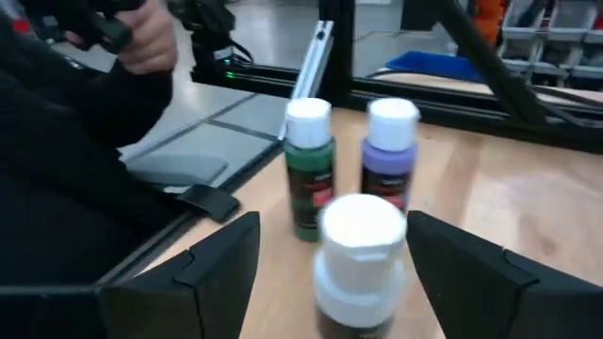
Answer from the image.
<question>which one's closer to the fingertips, the small white-capped bottle at x=361, y=259 or the purple bottle at x=388, y=154?</question>
<answer>small white-capped bottle</answer>
<question>Which way does the green bottle at x=309, y=171 have to go in the picture to reach the small white-capped bottle at x=361, y=259? Up or down?</question>
<answer>down</answer>
<question>Would a 43 mm advance along the gripper axis move the fingertips beyond the level of the green bottle at x=309, y=171? Answer yes or no.</question>
<answer>no</answer>
